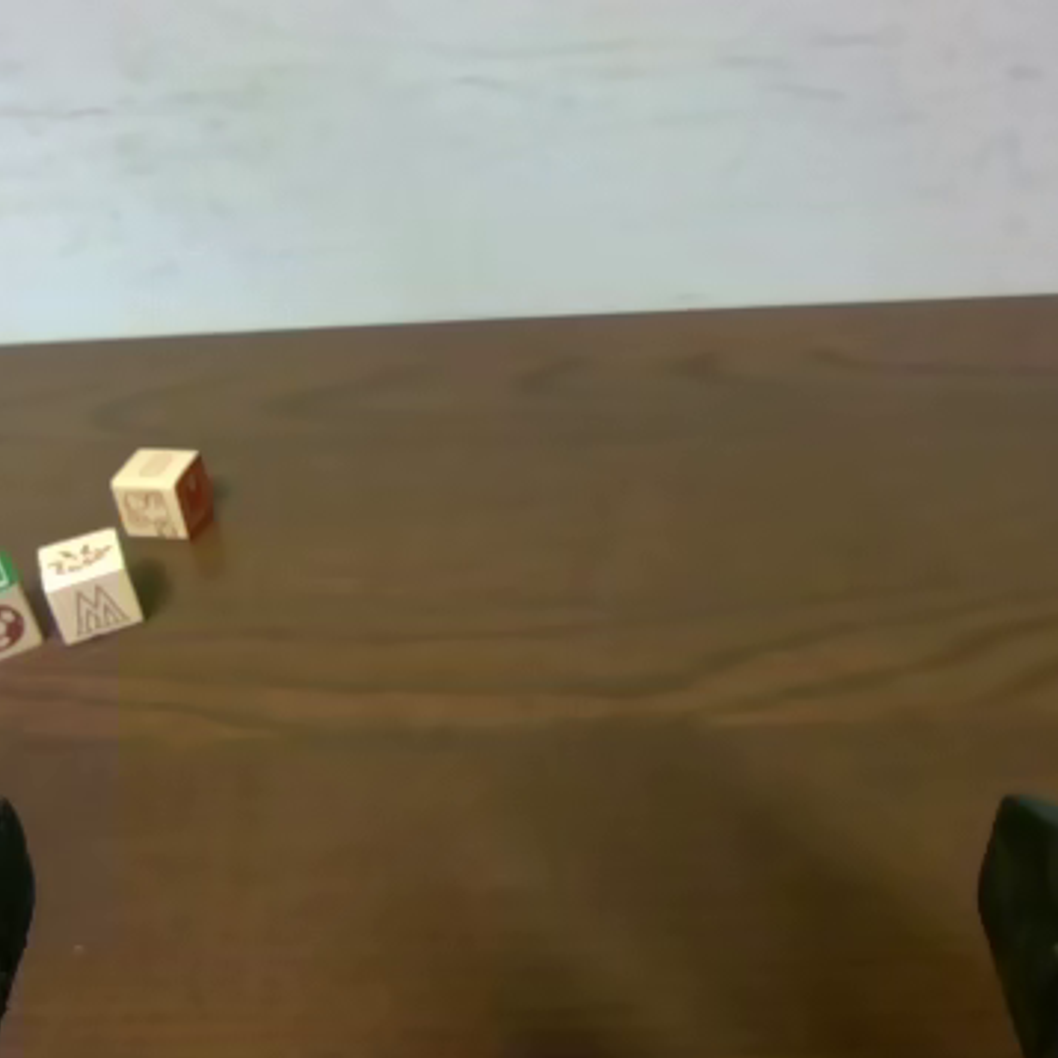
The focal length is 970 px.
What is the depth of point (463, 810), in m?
0.296
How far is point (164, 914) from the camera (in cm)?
27.3
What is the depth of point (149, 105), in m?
0.537
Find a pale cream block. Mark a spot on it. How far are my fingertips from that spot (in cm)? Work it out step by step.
Where the fingertips would meet: pixel (486, 882), depth ≈ 9.5 cm
Pale cream block: pixel (87, 567), depth ≈ 36.2 cm
Ahead = object depth - fingertip depth = 36.2 - 9.5 = 26.7 cm
Right of the fingertips ≈ -15.1 cm
Down from the fingertips ≈ -2.0 cm
Straight-line distance = √(ahead² + right² + down²) = √(26.7² + (-15.1)² + (-2.0)²) = 30.7 cm
